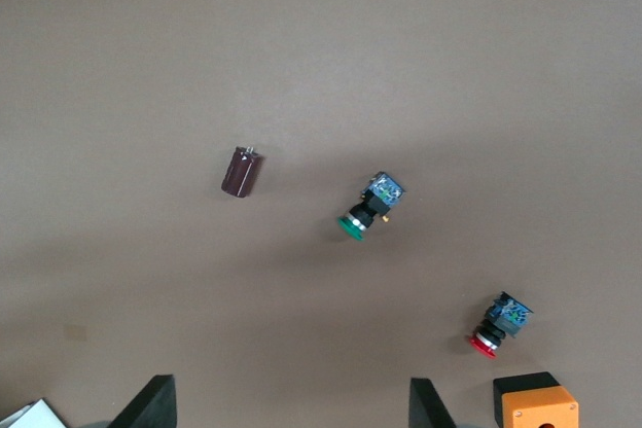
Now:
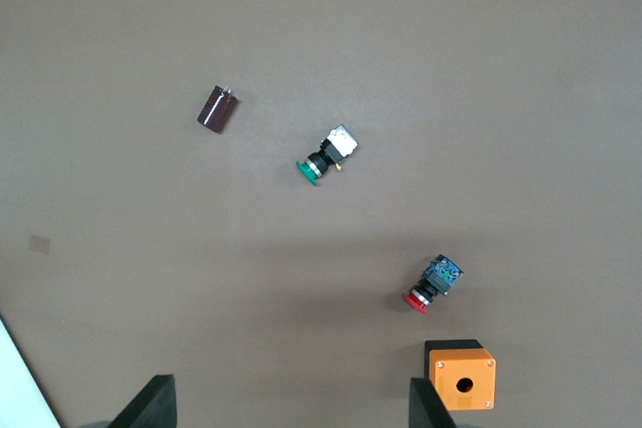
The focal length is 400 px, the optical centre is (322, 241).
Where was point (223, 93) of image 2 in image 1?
[246, 155]
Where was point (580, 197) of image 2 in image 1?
out of view
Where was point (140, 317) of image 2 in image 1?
[191, 391]
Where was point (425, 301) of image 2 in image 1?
[492, 346]
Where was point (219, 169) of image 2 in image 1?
[252, 233]
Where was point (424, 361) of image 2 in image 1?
[494, 403]
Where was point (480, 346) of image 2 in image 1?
[556, 382]
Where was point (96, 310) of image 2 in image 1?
hidden
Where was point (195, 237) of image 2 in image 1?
[237, 306]
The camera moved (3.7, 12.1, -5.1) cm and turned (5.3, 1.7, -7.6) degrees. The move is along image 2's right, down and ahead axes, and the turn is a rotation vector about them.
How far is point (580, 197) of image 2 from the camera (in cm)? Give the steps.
Match in image 1: out of view, so can't triangulate
Depth by eye ~ 53.0 cm
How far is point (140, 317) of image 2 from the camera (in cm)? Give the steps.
Match in image 1: (191, 391)
Lens distortion: small
Without the rotation = (191, 391) rotated by (-5.3, -1.7, 7.6) degrees = (150, 416)
Shift in y = 416 - 317 = 99 px
Pixels from centre = 416 - 241 = 175 px
Depth = (focal length * move down - pixels from centre * move ahead) / shift = (400 * 12.1 - 175 * (-5.1)) / 99 = (4840 - (-892.5)) / 99 = 5732.5 / 99 = 57.9 cm
